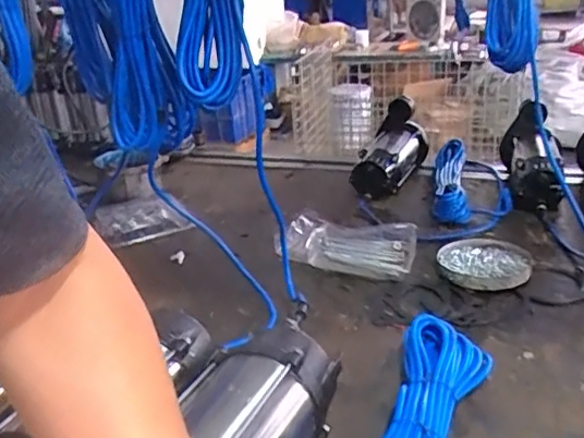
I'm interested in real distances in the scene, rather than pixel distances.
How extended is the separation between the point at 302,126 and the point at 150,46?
72.89 inches

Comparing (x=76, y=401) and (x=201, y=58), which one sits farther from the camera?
(x=201, y=58)

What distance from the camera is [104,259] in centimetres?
42.0

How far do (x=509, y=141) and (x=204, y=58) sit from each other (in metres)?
0.74

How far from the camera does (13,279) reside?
35.6 cm

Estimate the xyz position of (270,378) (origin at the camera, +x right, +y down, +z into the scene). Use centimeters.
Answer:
(-2.0, 15.1, 59.2)

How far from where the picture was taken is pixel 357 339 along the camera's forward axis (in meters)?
0.85

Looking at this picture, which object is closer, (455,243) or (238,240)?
(455,243)

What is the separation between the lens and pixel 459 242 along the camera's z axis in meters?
1.01

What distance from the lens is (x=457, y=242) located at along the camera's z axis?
101.9 cm

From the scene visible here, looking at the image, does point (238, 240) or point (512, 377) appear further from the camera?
point (238, 240)

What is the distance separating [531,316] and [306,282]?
0.33 metres

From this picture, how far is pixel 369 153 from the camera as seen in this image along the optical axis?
1291 mm

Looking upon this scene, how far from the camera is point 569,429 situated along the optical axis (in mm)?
657

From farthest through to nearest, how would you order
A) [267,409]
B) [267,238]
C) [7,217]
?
[267,238] → [267,409] → [7,217]

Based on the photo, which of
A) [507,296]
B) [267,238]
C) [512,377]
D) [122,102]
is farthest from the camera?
[267,238]

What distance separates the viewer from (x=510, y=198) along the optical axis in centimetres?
113.7

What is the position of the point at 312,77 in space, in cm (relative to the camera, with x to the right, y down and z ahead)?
(7.5, -52.5, 232.1)

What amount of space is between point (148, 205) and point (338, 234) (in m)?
0.44

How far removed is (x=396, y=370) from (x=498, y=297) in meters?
0.22

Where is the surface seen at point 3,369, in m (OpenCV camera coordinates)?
(-0.178, 0.093, 0.390)

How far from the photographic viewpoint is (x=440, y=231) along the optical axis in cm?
109.6

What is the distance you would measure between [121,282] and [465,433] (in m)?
0.44
